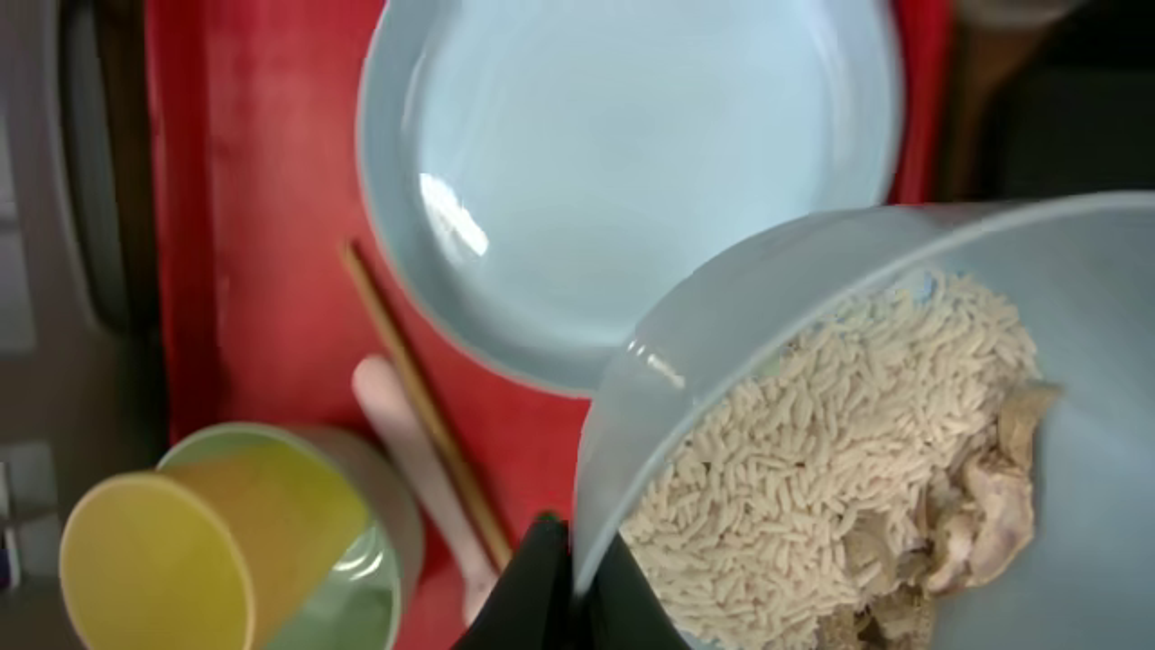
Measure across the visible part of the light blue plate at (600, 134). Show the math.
Physical span ≈ 17.9 cm
Edges: (367, 197), (881, 197)
Apparent span = 881 − 367 = 514 px
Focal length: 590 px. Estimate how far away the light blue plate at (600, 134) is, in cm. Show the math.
Distance from the camera = focal length × physical span / apparent span = 590 × 17.9 / 514 = 20.5 cm
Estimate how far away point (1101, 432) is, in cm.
11.2
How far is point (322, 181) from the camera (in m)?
0.247
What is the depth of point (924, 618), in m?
0.122
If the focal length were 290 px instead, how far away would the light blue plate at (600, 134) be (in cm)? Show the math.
Distance from the camera = focal length × physical span / apparent span = 290 × 17.9 / 514 = 10.1 cm
